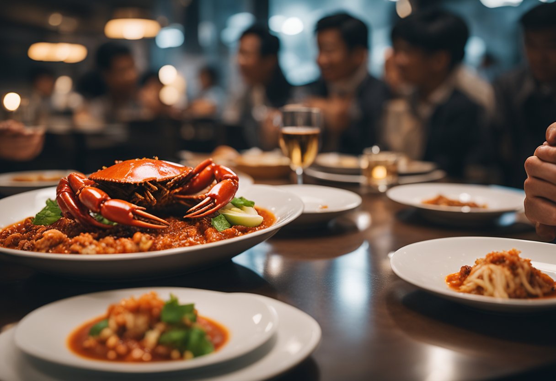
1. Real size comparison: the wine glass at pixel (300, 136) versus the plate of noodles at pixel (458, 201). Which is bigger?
the plate of noodles
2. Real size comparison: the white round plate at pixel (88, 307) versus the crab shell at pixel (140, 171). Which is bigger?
the white round plate
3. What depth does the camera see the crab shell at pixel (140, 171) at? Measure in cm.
91 centimetres
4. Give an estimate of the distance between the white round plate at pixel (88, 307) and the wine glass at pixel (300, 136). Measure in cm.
63 centimetres
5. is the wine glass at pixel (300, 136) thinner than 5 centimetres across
no
